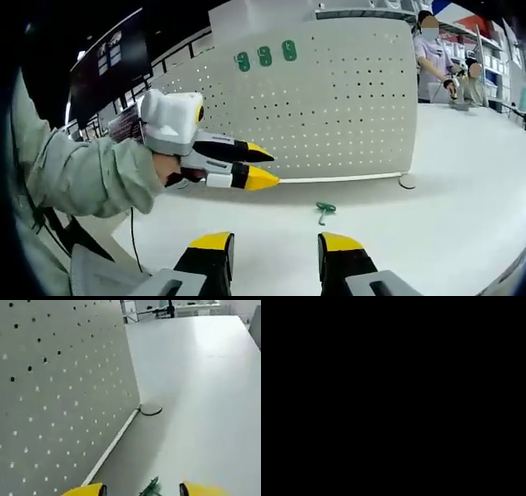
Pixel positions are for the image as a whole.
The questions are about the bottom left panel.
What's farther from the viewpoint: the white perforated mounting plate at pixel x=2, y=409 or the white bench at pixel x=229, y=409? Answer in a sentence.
Of the pair the white perforated mounting plate at pixel x=2, y=409 and the white bench at pixel x=229, y=409, the one farther out is the white bench.
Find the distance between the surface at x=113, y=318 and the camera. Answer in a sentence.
The estimated depth of the surface at x=113, y=318 from the camera is 34.3 centimeters.
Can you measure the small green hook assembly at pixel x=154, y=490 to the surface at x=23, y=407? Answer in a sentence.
Going straight from the small green hook assembly at pixel x=154, y=490 to the surface at x=23, y=407 covers 20.5 centimeters.
